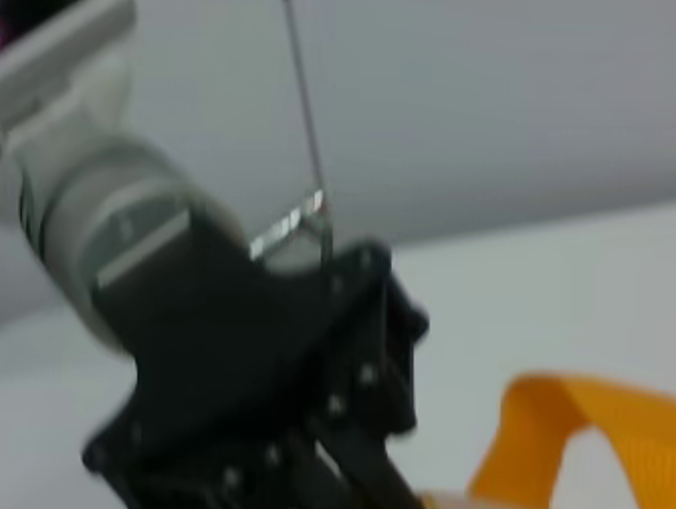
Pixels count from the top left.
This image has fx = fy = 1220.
[request] Less than 100 centimeters from the camera: is that where pixel (503, 67) is?
[reply] yes
[request] What's the camera depth reading for pixel (382, 41)? [cm] No need to be exact.
[reply] 78 centimeters
[request] As seen in the photo, which lies farther from the camera: pixel (188, 346) or pixel (210, 190)?
[reply] pixel (210, 190)
[request] What's the camera depth reading for pixel (239, 59)? [cm] No need to be exact.
[reply] 79 centimeters
